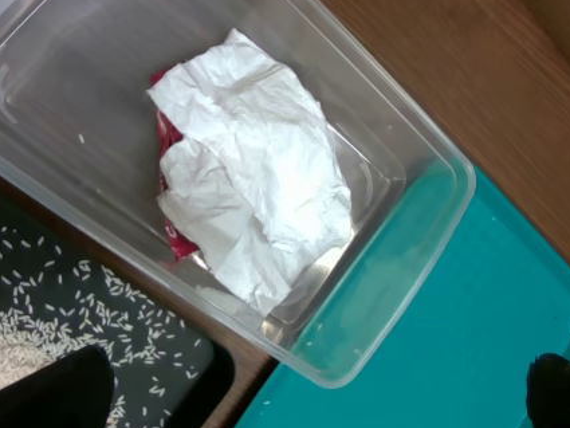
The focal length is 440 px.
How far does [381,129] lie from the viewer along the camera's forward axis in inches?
14.47

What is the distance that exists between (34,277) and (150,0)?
0.22m

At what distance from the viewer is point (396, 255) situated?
35.3 cm

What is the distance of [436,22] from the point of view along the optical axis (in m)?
0.41

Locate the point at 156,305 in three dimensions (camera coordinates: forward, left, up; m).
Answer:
(0.342, 0.098, -0.070)

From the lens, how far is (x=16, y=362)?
0.32 metres

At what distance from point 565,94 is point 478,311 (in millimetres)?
261

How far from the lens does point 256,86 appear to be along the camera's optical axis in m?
0.31

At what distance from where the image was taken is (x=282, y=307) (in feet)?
1.20

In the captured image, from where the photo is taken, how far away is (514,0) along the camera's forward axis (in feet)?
1.41

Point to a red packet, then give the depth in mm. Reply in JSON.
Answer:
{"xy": [169, 228], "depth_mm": 303}

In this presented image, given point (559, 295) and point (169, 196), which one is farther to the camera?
point (559, 295)

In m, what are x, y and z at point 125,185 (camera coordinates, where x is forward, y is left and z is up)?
(0.331, 0.116, 0.021)

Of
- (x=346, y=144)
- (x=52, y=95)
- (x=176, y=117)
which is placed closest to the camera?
(x=176, y=117)

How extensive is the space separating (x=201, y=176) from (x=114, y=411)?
0.633 ft

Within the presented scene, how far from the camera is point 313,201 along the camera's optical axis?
33.6 cm

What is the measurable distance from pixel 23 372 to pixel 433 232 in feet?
1.00

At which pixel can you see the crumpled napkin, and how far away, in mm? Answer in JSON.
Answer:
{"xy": [254, 168], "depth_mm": 304}

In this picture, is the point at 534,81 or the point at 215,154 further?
the point at 534,81
